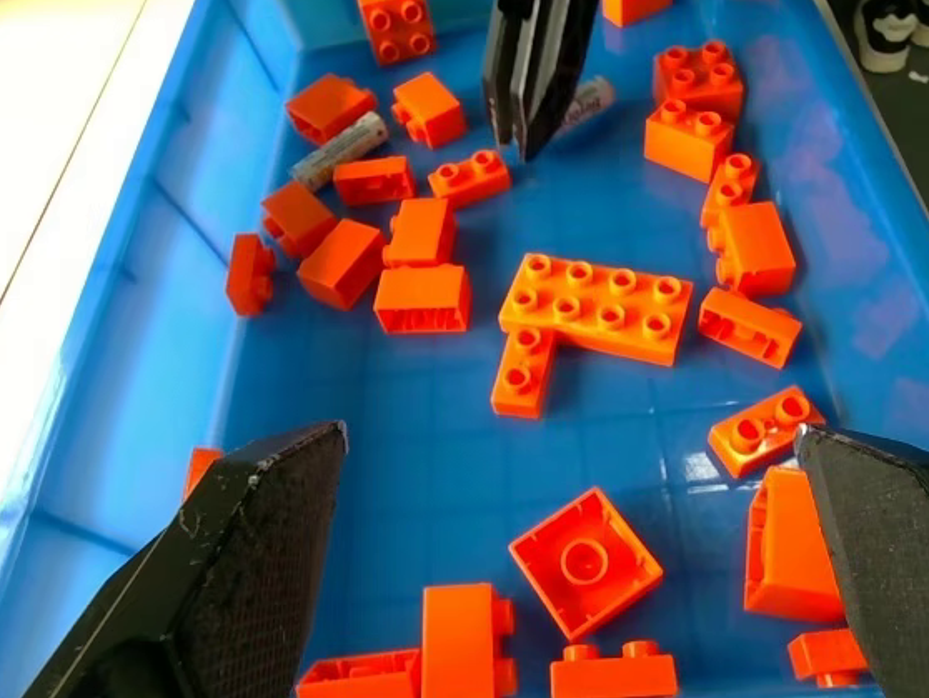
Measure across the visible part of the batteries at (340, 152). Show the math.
Physical span ≈ 4.3 cm
Edges: (299, 183), (382, 122)
Span in pixels = √((382 - 299)² + (183 - 122)²) = 103 px
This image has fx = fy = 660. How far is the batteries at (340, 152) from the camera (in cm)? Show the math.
Distance = focal length × physical span / span in pixels = 660 × 4.3 / 103 = 27.6 cm
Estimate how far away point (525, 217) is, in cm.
24.8
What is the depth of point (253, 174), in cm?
26.4
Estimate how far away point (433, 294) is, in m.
0.217
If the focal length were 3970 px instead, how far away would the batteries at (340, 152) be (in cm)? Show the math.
Distance = focal length × physical span / span in pixels = 3970 × 4.3 / 103 = 165.7 cm
